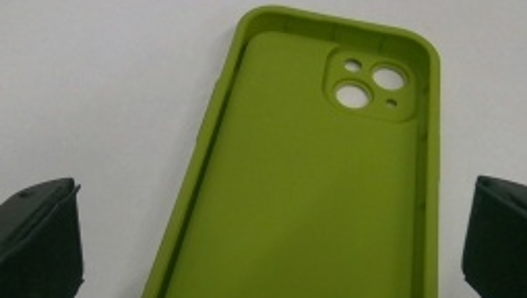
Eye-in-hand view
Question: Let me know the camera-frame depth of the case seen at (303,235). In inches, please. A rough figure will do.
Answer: 6 inches

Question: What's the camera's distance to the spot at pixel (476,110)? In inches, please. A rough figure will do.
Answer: 7 inches

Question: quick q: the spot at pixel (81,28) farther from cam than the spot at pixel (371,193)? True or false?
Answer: True

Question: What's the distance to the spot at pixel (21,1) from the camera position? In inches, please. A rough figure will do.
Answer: 7 inches

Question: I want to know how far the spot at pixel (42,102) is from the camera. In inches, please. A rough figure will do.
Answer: 6 inches

